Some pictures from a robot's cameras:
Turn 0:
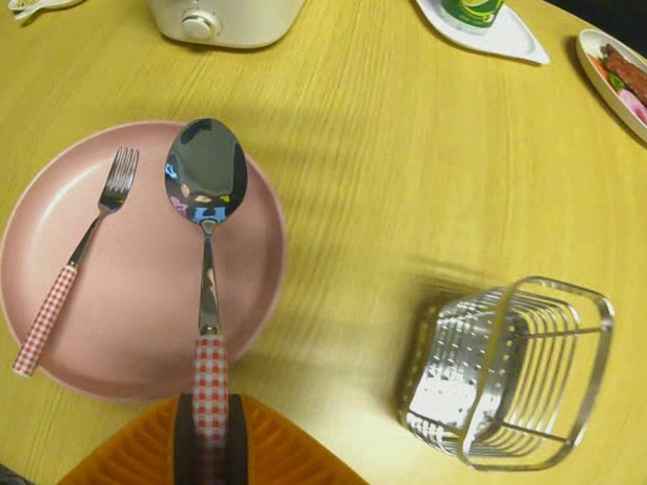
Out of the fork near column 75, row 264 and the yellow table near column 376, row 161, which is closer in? The fork
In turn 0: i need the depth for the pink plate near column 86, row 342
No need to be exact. 222 mm
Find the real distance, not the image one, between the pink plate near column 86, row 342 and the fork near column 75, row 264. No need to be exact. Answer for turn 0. 63 mm
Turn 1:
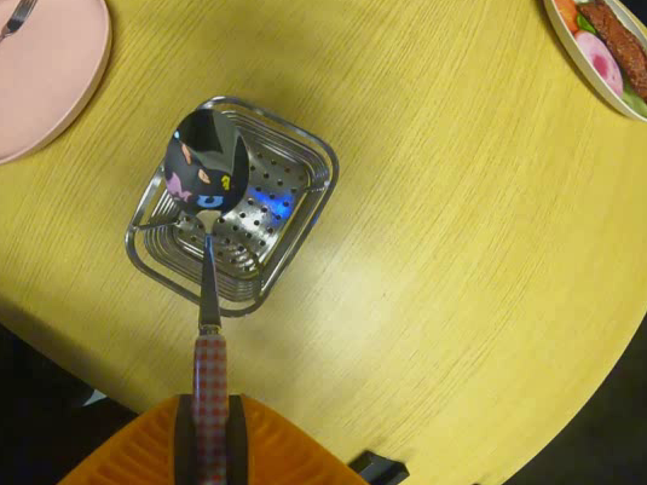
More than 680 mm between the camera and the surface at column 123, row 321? Nope
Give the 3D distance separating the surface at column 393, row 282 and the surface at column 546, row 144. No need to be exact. 199 mm
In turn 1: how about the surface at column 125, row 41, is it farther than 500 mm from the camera Nope
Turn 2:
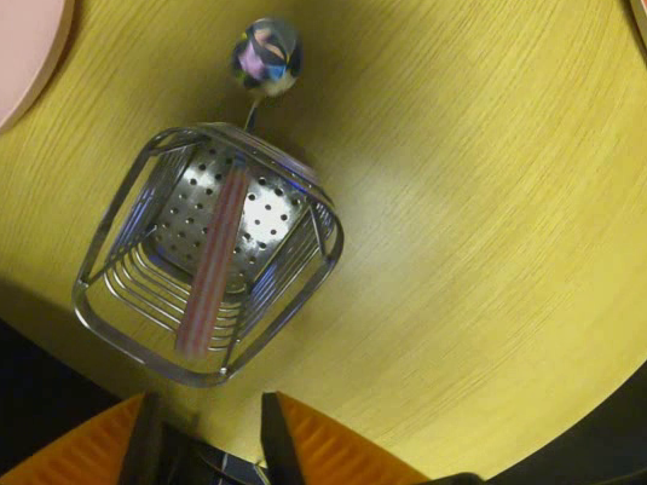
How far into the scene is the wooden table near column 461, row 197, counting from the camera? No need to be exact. 229 mm
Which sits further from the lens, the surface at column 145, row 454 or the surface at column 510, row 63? The surface at column 510, row 63
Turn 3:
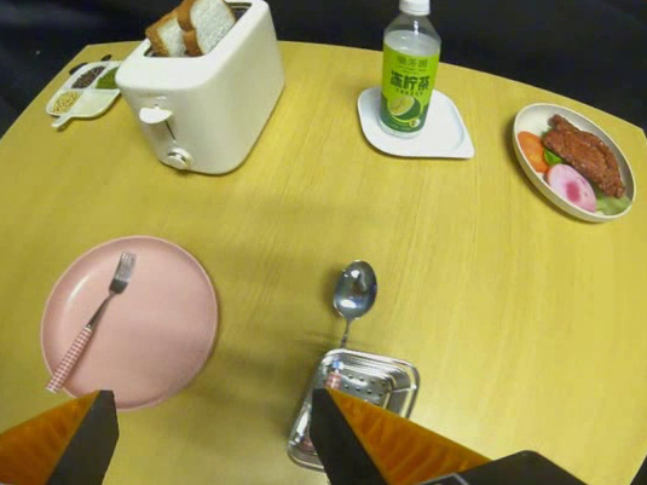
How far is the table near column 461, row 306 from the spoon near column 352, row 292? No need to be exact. 119 mm
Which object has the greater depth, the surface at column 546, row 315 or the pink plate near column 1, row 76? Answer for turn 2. The surface at column 546, row 315
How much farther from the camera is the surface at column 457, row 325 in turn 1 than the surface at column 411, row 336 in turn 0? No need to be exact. 48 mm
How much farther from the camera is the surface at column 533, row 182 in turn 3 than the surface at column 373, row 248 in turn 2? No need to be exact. 200 mm
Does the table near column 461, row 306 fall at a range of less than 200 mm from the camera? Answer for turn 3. Nope
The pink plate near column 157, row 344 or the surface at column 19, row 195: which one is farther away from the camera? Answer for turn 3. The surface at column 19, row 195
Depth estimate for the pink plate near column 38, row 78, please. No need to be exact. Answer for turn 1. 236 mm
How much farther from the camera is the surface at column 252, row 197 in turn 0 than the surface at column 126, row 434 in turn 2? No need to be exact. 170 mm
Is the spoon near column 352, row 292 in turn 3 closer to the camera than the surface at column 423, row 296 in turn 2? Nope
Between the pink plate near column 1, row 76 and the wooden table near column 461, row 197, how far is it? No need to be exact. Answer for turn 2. 308 mm
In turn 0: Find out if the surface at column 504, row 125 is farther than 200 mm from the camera Yep
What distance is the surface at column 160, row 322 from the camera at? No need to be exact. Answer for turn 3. 373 mm
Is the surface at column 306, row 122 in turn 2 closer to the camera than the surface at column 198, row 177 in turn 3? Yep
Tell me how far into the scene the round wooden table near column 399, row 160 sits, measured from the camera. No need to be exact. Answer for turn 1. 282 mm
